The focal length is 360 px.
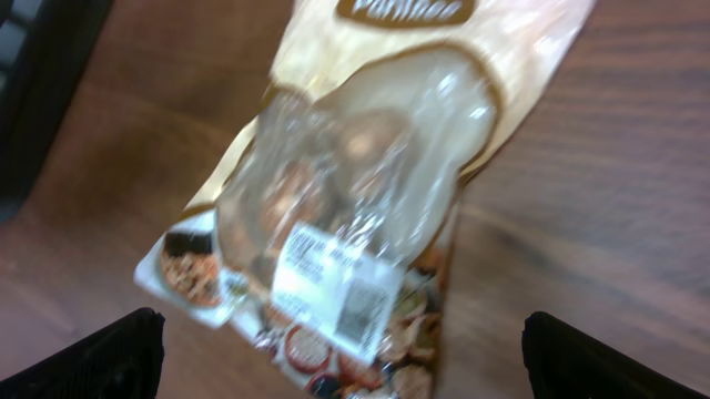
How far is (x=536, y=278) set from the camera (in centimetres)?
14.4

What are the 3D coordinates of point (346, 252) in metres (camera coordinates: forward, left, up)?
(0.140, 0.002, -0.021)

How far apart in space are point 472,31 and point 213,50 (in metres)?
0.181

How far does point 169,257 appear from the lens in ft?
0.578

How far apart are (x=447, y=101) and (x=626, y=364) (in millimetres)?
108

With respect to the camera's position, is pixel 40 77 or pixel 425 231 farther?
pixel 40 77

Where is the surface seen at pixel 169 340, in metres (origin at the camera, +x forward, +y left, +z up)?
(0.210, 0.108, -0.084)

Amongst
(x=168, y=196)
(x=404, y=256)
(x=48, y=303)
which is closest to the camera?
(x=404, y=256)

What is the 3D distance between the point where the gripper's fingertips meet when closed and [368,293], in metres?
0.040

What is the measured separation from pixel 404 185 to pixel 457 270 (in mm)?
47

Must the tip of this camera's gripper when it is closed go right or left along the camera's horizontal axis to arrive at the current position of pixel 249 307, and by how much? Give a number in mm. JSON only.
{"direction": "left", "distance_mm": 46}

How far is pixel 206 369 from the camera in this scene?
0.643 ft

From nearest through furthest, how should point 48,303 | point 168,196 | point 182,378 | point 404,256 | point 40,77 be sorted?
point 404,256, point 182,378, point 168,196, point 48,303, point 40,77

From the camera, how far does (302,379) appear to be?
0.150 metres

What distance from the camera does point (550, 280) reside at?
14.2 cm

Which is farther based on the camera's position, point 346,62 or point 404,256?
point 346,62

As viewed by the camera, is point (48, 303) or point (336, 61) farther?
point (48, 303)

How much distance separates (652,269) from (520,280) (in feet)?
0.146

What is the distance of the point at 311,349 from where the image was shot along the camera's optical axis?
148 millimetres

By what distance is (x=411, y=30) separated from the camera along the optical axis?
166 millimetres

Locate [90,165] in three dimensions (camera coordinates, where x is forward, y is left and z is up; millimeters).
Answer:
(279, 204, 25)

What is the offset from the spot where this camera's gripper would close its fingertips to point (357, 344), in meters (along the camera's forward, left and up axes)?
(0.041, -0.002, -0.021)

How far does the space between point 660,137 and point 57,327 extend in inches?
14.45

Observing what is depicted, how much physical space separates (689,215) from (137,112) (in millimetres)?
325

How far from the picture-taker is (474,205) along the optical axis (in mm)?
160

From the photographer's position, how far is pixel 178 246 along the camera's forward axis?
0.591ft

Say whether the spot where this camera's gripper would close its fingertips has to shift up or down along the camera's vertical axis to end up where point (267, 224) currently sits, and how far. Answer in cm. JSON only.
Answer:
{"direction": "up", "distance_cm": 2.3}
